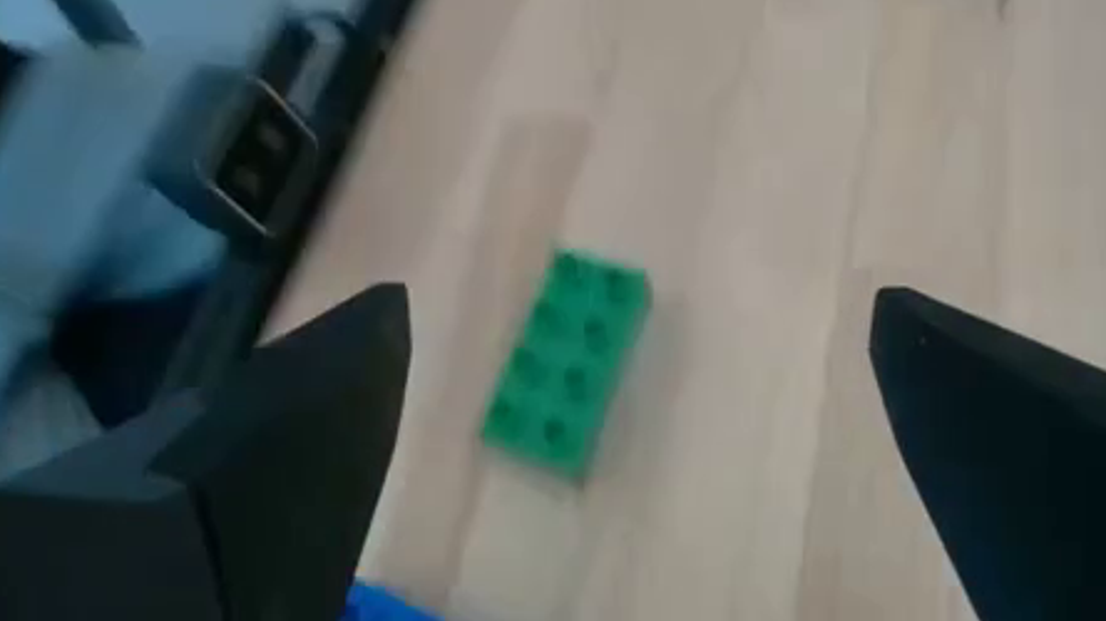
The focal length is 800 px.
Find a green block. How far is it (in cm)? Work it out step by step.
Position in the image: (590, 311)
Endpoints: (529, 461), (605, 262)
Apparent span = sqrt((605 - 529)**2 + (461 - 262)**2) = 213 px
Real span ~ 6.3 cm
Distance = focal length * real span / apparent span = 800 * 6.3 / 213 = 23.7 cm
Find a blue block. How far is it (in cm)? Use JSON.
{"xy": [391, 612], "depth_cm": 20.8}
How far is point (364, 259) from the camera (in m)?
0.29
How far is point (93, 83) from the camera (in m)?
0.38
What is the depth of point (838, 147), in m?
0.27
